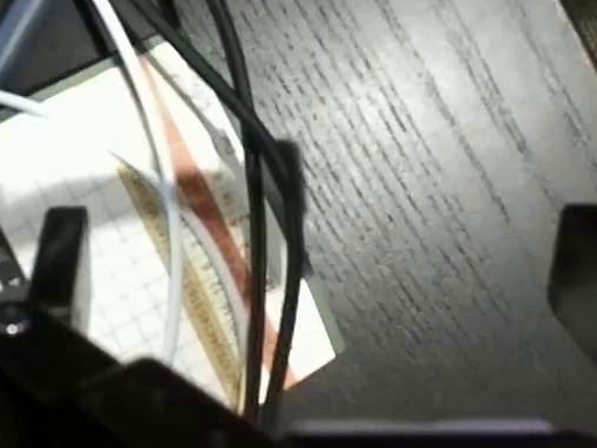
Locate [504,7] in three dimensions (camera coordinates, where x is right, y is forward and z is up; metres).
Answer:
(0.056, 0.245, 0.060)

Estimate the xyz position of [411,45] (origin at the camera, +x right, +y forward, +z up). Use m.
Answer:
(0.030, 0.239, 0.049)

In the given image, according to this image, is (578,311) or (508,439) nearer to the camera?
(508,439)

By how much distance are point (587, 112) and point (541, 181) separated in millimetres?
23

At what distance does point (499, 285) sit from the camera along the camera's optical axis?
25.8 centimetres

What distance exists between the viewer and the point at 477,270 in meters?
0.255

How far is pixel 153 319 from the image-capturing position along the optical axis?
0.753ft

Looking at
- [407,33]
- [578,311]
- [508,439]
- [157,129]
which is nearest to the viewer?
[508,439]

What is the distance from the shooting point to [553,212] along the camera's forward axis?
25.9 cm

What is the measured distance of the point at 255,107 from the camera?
0.230 meters

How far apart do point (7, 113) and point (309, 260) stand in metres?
0.091

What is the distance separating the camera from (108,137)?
0.217 meters

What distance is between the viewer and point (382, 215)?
245 mm

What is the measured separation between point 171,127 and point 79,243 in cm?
8.9

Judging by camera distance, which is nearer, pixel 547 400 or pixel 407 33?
pixel 407 33

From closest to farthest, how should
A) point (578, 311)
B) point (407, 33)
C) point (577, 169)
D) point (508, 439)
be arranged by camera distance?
1. point (508, 439)
2. point (578, 311)
3. point (407, 33)
4. point (577, 169)

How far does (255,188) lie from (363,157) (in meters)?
0.032

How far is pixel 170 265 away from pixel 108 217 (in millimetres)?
21

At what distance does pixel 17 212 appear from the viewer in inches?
8.38

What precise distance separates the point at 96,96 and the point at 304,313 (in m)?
0.082

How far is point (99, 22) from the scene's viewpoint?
21.4 cm

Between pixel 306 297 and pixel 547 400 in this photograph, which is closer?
pixel 306 297

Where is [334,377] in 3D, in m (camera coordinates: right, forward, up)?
(0.009, 0.249, -0.042)
